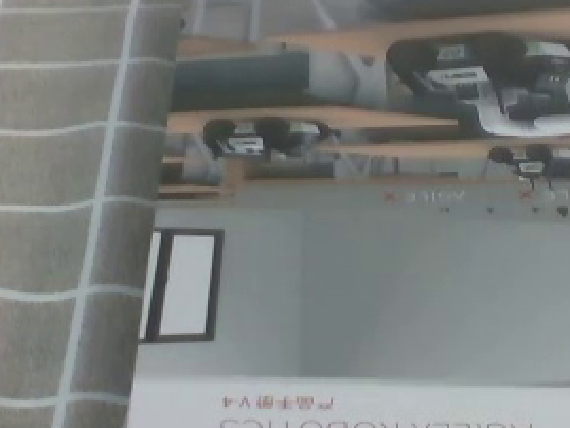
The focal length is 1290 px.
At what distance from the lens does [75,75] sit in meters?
0.425

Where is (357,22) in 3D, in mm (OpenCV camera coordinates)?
(23, -60, 413)

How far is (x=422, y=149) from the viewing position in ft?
1.164

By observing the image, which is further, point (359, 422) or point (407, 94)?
point (407, 94)

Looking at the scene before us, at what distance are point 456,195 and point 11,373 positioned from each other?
0.401ft

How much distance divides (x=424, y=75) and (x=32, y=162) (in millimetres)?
119

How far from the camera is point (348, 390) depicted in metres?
0.278

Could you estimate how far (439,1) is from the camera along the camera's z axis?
423 millimetres

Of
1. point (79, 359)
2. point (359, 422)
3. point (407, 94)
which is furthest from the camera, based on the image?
point (407, 94)

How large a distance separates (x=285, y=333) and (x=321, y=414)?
2.7cm

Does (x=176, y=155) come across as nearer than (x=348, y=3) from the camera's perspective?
Yes

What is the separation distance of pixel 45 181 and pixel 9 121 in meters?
0.036

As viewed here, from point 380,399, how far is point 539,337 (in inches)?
1.65

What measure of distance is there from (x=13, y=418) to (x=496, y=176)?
5.50 inches

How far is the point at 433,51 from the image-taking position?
0.397m

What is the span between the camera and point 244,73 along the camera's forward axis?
1.275 feet

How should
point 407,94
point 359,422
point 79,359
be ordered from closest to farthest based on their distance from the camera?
point 359,422 < point 79,359 < point 407,94

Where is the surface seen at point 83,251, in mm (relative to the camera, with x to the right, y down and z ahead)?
(-55, 10, 352)

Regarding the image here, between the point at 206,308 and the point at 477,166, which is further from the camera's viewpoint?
the point at 477,166

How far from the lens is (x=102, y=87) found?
1.375ft

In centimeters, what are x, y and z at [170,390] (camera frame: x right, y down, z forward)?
(-2.5, 3.9, 28.0)

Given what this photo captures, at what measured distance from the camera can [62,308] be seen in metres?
0.333

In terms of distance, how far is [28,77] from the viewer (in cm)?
42.5
